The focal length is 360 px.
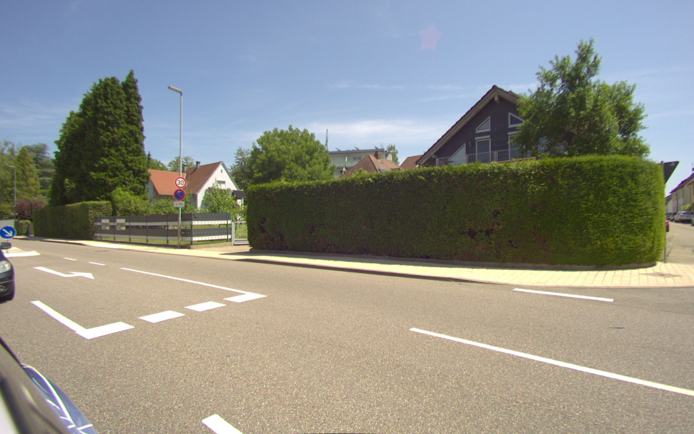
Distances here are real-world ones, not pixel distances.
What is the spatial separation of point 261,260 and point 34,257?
12.1 meters

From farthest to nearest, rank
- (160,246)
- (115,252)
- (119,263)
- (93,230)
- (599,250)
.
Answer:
(93,230) > (160,246) > (115,252) > (119,263) > (599,250)

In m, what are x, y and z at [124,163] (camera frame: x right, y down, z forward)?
(-18.72, -4.38, 31.05)

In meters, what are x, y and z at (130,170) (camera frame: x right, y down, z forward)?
(-18.62, -3.91, 31.79)

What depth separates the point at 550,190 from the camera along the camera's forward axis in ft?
30.5

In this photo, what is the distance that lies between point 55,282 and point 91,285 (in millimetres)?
1461

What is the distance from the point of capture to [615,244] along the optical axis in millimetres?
9293

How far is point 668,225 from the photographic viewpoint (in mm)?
10584

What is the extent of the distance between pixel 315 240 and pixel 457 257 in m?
5.06

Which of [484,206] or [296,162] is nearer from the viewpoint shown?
[484,206]

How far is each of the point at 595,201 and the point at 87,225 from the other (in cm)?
3168

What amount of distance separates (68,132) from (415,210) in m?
35.3

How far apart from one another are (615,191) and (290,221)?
1002 cm

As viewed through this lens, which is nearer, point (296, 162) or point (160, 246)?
point (160, 246)

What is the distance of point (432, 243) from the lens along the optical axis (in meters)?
10.2

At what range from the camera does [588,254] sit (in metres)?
9.23

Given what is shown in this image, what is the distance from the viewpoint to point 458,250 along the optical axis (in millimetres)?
9895

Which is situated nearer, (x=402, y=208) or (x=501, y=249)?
(x=501, y=249)

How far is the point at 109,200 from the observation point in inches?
1185

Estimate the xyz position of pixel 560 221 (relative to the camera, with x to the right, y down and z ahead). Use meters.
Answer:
(5.61, 0.15, 9.25)

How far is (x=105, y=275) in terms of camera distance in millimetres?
10242

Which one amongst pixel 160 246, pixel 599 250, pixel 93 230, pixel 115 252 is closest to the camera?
pixel 599 250

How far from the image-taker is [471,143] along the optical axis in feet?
75.9
